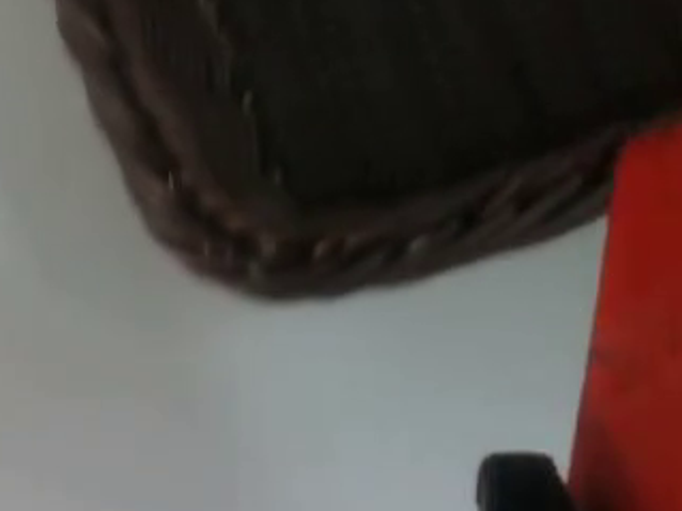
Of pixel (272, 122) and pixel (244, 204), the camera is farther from pixel (272, 122).
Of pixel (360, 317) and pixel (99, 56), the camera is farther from pixel (360, 317).
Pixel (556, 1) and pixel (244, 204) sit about 0.125 m from each other.
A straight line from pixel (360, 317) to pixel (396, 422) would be 0.027 m long.
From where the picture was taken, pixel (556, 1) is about 0.336 m away.
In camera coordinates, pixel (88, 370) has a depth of 0.315 m.
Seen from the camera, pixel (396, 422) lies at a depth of 0.318 m.
